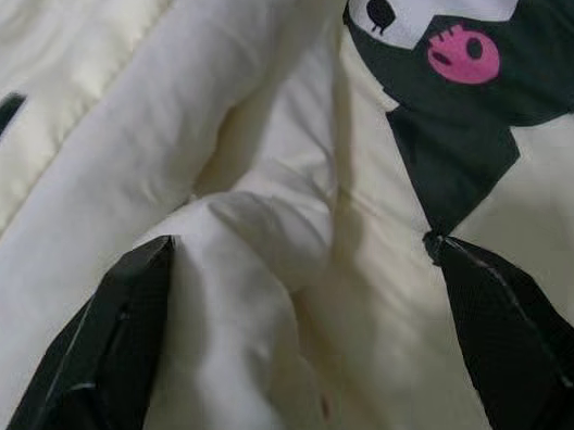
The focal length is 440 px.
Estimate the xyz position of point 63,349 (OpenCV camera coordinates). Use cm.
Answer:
(-3.7, 2.2, 7.4)

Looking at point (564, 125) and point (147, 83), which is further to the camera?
point (564, 125)

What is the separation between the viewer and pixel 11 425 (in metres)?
0.064

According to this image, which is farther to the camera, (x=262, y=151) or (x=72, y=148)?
(x=262, y=151)

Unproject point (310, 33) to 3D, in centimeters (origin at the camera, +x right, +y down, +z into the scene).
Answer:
(1.2, -9.0, 21.6)

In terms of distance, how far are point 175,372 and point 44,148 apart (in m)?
0.087

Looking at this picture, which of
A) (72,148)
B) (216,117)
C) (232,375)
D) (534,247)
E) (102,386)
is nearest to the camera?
(102,386)

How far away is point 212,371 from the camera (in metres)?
0.091

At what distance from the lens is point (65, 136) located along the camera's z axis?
136 millimetres

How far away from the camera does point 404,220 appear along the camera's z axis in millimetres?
220

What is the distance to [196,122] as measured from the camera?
0.157m

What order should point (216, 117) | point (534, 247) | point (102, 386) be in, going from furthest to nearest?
point (534, 247) > point (216, 117) > point (102, 386)

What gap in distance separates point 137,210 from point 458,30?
0.202 metres

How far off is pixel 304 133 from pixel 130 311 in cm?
13.5

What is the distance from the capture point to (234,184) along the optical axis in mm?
186

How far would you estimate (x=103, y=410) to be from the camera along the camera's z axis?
0.068m

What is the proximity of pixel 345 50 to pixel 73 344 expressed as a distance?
0.219 m

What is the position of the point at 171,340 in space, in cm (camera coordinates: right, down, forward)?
(-2.5, 2.7, 9.5)

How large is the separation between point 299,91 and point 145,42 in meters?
0.078

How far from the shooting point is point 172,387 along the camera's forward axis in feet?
0.297

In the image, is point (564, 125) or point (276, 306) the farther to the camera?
point (564, 125)

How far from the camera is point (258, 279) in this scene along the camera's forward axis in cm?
11.0

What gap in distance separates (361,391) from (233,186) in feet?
0.358
